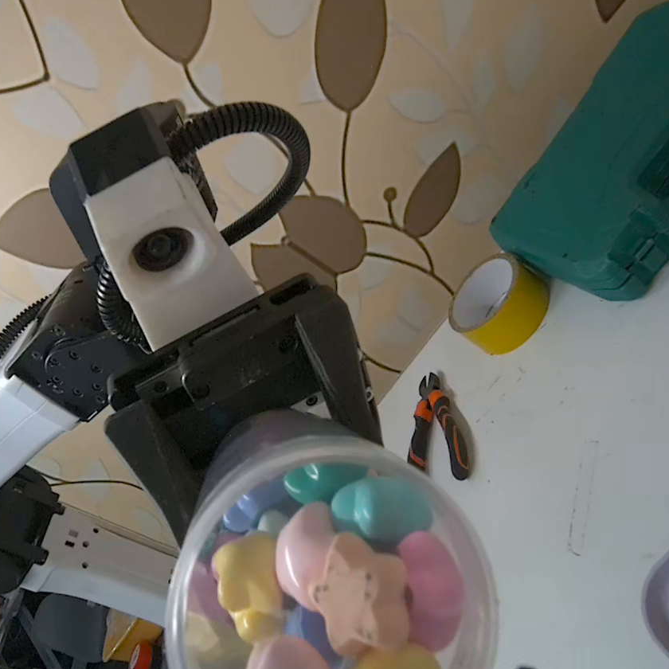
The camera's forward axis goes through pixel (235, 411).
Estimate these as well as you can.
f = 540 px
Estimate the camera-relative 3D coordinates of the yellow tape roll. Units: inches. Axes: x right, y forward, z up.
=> (10.3, 22.6, 4.0)
